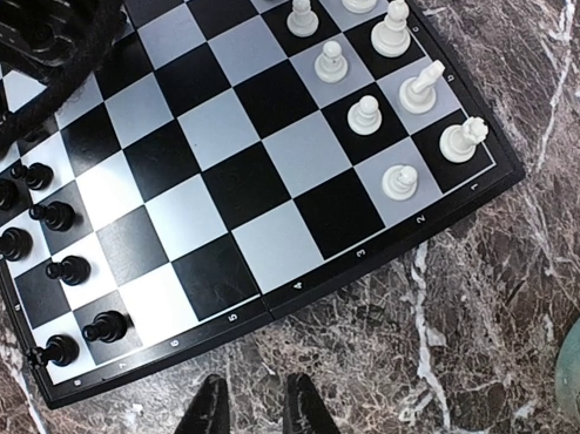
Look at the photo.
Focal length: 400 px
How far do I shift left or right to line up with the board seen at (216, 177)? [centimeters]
2 to the left

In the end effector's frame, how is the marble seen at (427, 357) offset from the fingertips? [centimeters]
9 to the right / 6 down / 6 forward

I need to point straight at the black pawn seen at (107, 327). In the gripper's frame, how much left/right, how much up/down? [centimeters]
7 to the left / 5 down

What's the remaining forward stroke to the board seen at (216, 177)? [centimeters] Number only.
11

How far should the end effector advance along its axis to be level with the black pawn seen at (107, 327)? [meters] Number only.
0.07

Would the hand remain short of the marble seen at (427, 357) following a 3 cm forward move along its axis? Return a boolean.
True

